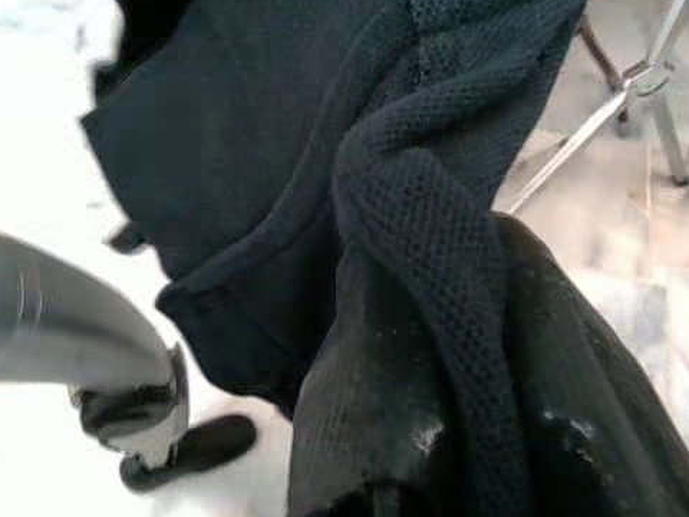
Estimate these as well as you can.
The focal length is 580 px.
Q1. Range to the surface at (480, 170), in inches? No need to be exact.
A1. about 3 in

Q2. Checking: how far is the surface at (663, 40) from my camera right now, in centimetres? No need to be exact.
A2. about 79 cm

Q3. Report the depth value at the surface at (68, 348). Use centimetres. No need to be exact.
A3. about 39 cm

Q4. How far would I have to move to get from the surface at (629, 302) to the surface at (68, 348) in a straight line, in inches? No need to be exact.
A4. about 33 in

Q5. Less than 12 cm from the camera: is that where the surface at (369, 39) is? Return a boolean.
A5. true

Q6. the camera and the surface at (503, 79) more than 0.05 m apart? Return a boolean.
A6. true

